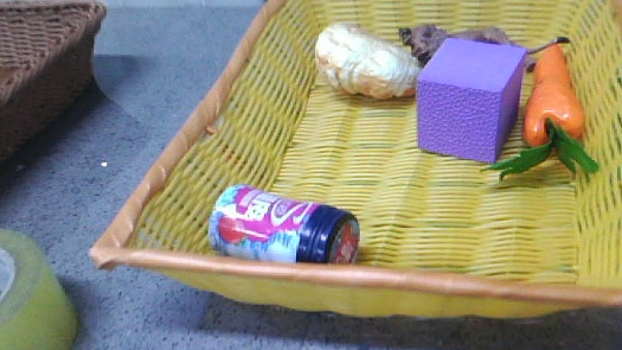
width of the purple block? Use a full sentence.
Measured across, the purple block comes to 7.7 cm.
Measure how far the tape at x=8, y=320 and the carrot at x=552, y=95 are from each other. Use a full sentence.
The estimated distance from the carrot to the tape is 36.3 cm.
